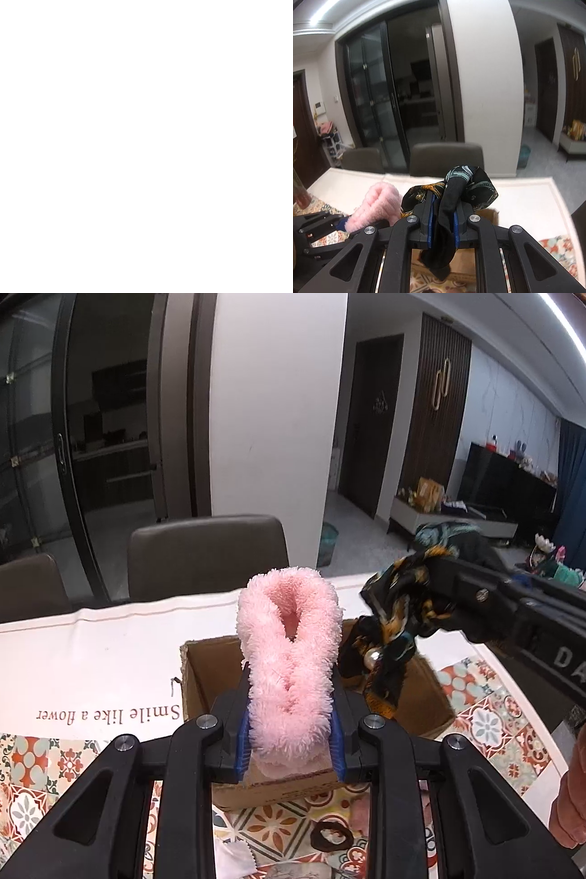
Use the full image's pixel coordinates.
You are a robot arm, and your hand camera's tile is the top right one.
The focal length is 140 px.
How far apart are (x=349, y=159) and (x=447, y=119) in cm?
110.0

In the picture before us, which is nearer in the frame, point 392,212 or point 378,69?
point 392,212

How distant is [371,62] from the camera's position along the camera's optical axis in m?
1.32

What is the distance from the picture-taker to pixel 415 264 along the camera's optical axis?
0.17 m

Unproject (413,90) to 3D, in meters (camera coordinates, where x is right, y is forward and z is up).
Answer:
(-0.665, 3.340, 1.453)

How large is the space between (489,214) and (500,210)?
0.19 meters

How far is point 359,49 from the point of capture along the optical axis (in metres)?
1.25

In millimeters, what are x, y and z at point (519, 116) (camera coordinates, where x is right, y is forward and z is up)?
(765, 1162, 297)

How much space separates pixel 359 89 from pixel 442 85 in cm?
111.0

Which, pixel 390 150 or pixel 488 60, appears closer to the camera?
pixel 488 60

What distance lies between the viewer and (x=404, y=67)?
3.04 metres

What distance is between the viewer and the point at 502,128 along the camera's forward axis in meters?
1.26

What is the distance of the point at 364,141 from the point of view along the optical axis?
187.9 centimetres

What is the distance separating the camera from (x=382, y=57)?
1276mm

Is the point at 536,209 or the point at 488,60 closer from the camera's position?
the point at 536,209

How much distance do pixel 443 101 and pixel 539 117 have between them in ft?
8.54

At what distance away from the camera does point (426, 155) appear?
69.1cm
